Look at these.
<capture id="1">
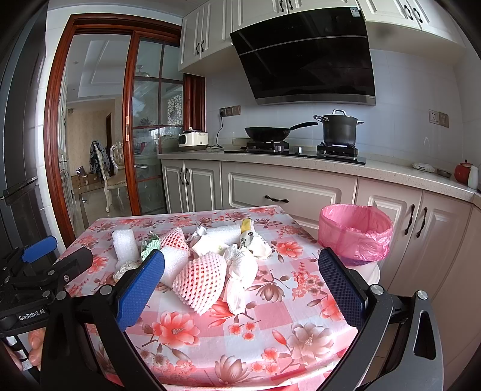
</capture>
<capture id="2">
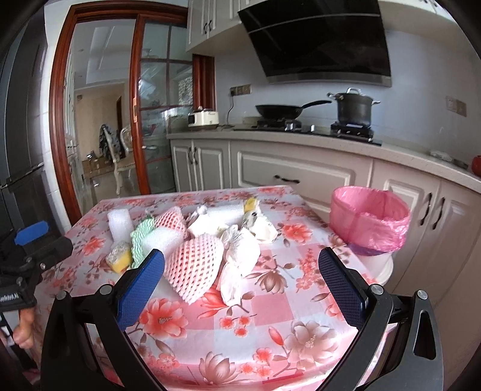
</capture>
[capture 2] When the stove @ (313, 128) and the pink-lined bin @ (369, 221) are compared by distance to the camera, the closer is the pink-lined bin.
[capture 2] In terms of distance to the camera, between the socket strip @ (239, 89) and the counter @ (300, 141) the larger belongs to the socket strip.
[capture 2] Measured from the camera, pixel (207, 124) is 150.6 cm away.
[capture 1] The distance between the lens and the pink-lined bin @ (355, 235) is 38.3 cm.
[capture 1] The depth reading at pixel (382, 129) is 88.4 cm.
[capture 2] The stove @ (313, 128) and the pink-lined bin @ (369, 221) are 56.8 cm apart.
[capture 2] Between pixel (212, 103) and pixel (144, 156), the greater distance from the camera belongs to pixel (212, 103).
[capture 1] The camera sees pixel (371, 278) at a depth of 46.5 cm.
